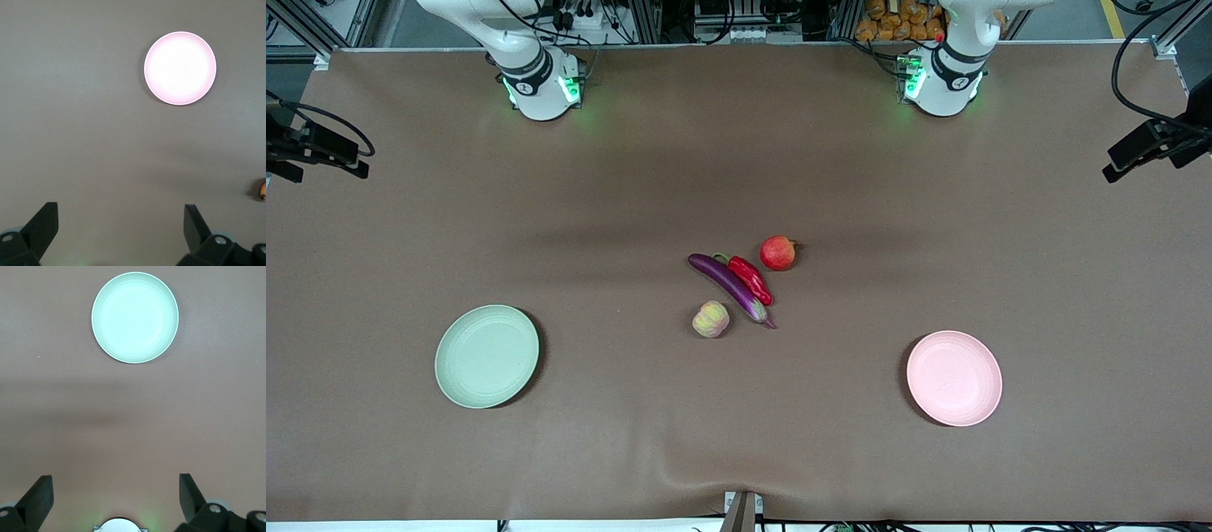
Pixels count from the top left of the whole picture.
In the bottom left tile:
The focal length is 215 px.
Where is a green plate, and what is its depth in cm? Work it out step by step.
Position in the image: (134, 317)
Edges: (91, 317), (178, 317)
Span in the image = 178 - 91 = 87 px
Physical span ~ 22.6 cm
Distance = focal length * physical span / span in the image = 215 * 22.6 / 87 = 55.9 cm
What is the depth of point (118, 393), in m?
0.621
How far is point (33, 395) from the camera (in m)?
0.634
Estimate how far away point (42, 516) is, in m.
0.130
